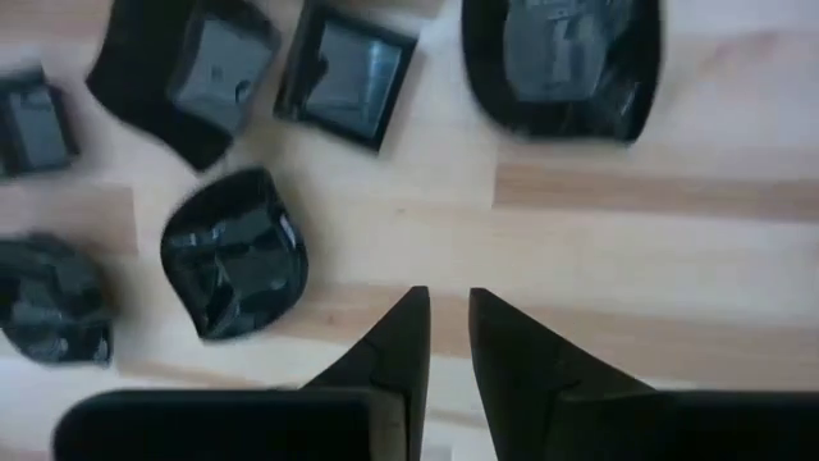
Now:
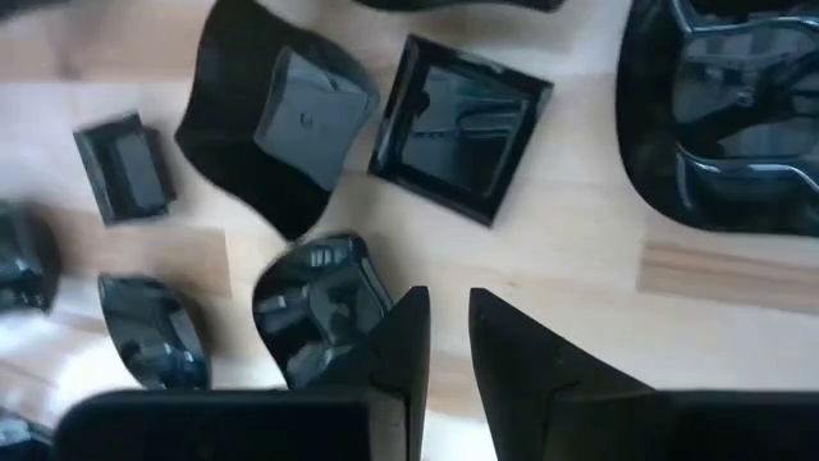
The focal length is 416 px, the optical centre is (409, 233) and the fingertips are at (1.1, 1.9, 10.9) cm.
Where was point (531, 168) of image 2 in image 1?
[406, 110]
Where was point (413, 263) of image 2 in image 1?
[316, 199]
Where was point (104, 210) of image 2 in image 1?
out of view
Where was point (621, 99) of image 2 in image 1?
[464, 44]
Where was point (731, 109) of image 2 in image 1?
[545, 55]
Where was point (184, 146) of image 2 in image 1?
[96, 89]
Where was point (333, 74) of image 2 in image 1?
[242, 30]
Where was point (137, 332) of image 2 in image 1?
[32, 296]
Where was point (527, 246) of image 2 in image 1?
[408, 176]
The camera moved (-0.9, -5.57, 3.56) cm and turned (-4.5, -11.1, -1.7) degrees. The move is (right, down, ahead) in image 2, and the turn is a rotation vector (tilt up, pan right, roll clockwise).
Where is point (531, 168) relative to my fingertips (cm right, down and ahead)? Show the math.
In image 1: (406, 110)
Lens distortion: small
With the camera's turn undone = (406, 110) rotated by (4.5, 11.1, 1.7) degrees = (493, 72)
Shift in y = 72 − 168 = -96 px
Pixels from centre = 72 − 233 = -161 px
Depth = (focal length × move down − pixels from centre × move ahead) ÷ shift = (416 × (-5.57) − (-161) × 3.56) ÷ (-96) = (-2317.12 − (-573.16)) ÷ (-96) = -1743.96 ÷ (-96) = 18.2 cm
Right of the camera = (x − centre x) × depth ÷ focal length = (531 − 409) × 18.2 ÷ 416 = 5.3 cm
Down from the camera = (y − centre y) × depth ÷ focal length = (168 − 233) × 18.2 ÷ 416 = -2.8 cm
From the fingertips = (right, down, depth) − fingertips = (5.3, -2.8, 18.2) − (1.1, 1.9, 10.9) = (4.2, -4.7, 7.3) cm
Would closing now pinch that exact spot? no
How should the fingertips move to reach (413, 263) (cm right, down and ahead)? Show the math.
In image 1: (316, 199)
Lens distortion: small
With the camera's turn undone = (316, 199) rotated by (4.5, 11.1, 1.7) degrees = (399, 165)
Shift in y = 165 − 263 = -98 px
Pixels from centre = 165 − 233 = -68 px
Depth = (focal length × move down − pixels from centre × move ahead) ÷ shift = (416 × (-5.57) − (-68) × 3.56) ÷ (-98) = (-2317.12 − (-242.08)) ÷ (-98) = -2075.04 ÷ (-98) = 21.2 cm
Right of the camera = (x − centre x) × depth ÷ focal length = (413 − 409) × 21.2 ÷ 416 = 0.2 cm
Down from the camera = (y − centre y) × depth ÷ focal length = (263 − 233) × 21.2 ÷ 416 = 1.5 cm
From the fingertips = (right, down, depth) − fingertips = (0.2, 1.5, 21.2) − (1.1, 1.9, 10.9) = (-0.9, -0.4, 10.3) cm
Would closing now pinch that exact spot? no
